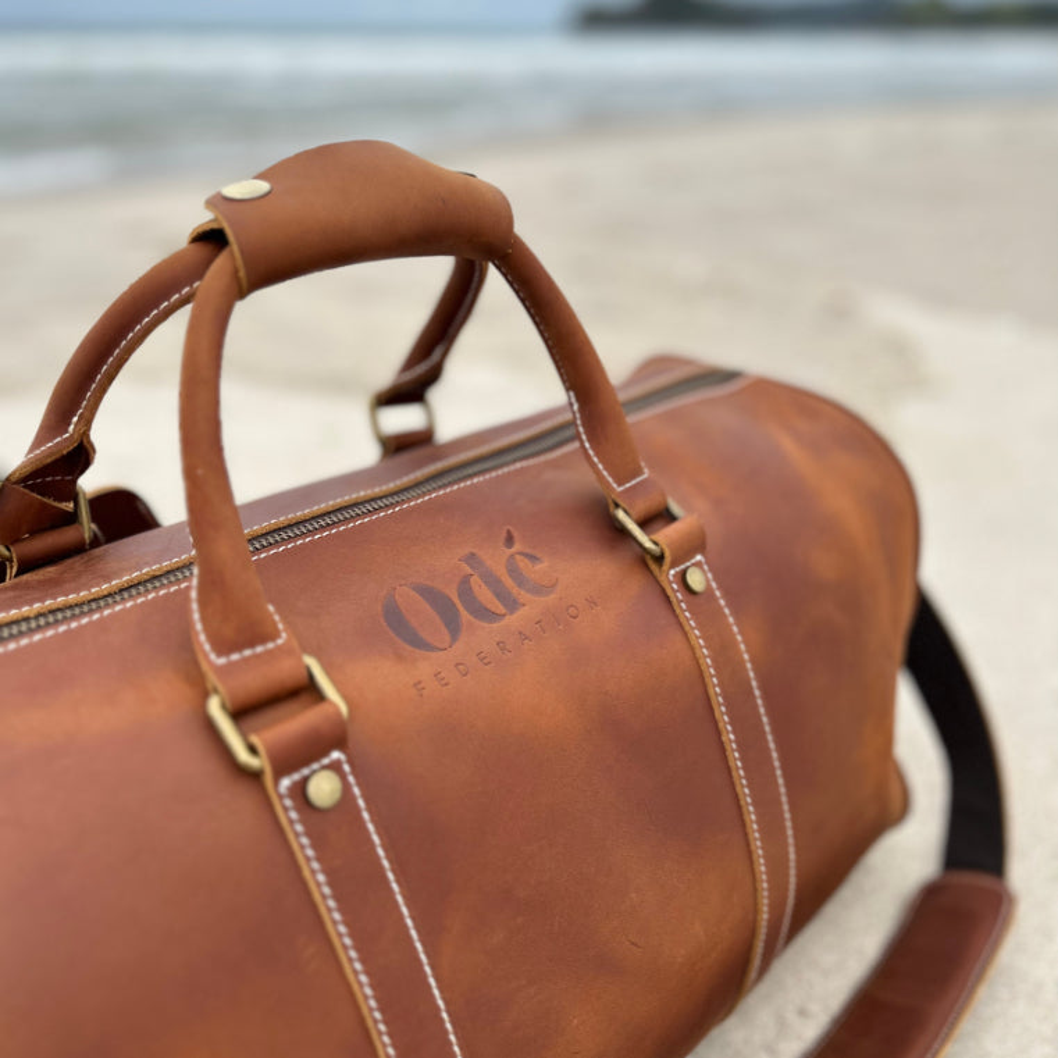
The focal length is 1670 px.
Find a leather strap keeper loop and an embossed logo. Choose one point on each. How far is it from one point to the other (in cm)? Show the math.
Leather strap keeper loop: pixel (357, 213), depth ≈ 56.6 cm
Embossed logo: pixel (466, 598), depth ≈ 60.6 cm
Offset in the image plane ≈ 13.7 cm
Depth offset = 60.6 - 56.6 = 4.0 cm
Total distance = sqrt(offset in the image plane^2 + depth offset^2) = sqrt(13.7^2 + 4.0^2) = 14.3 cm
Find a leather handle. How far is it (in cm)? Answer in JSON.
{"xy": [335, 235], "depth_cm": 56.1}
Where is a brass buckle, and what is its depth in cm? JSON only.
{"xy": [237, 733], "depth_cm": 53.0}
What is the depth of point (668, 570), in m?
0.650
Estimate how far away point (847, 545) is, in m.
0.739
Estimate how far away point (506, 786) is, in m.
0.581
